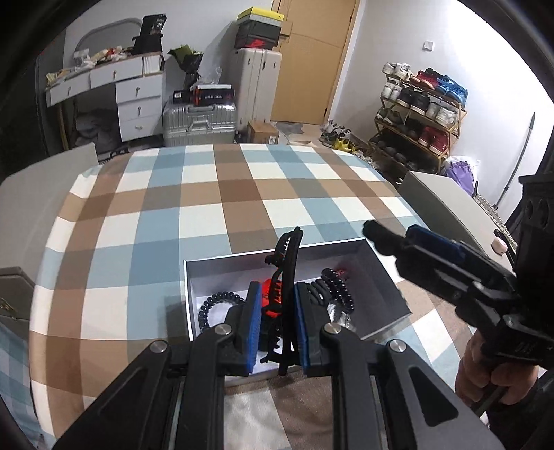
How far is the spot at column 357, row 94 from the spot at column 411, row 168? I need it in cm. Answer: About 113.3 cm
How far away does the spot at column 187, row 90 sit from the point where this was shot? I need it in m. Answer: About 1.137 m
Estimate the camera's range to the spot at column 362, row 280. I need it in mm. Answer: About 221 mm
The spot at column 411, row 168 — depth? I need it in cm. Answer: About 127.6 cm
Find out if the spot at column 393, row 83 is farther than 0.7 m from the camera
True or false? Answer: True
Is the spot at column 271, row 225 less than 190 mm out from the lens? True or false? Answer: False
